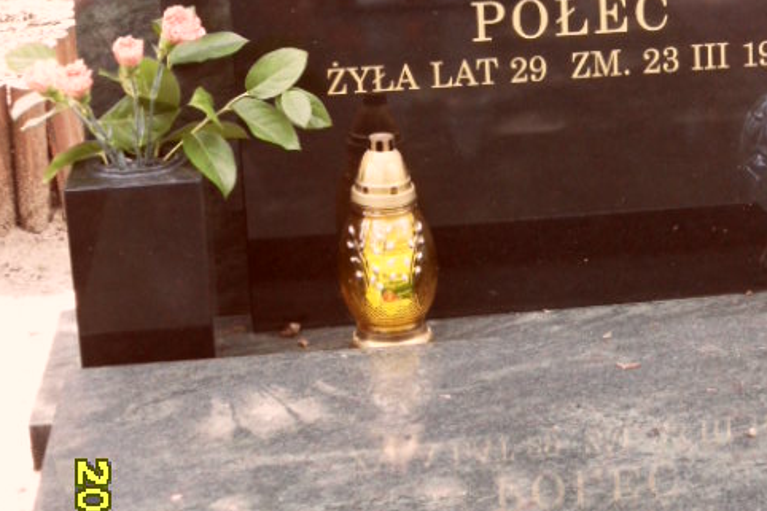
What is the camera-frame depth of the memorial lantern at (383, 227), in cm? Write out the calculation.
Edge pixels: (384, 131), (384, 348)
True size parallel to the image plane ≈ 24.9 cm
Size in the image = 348 − 131 = 217 px
Focal length ≈ 1880 px
Depth = focal length × true size / size in the image = 1880 × 24.9 / 217 = 215.7 cm
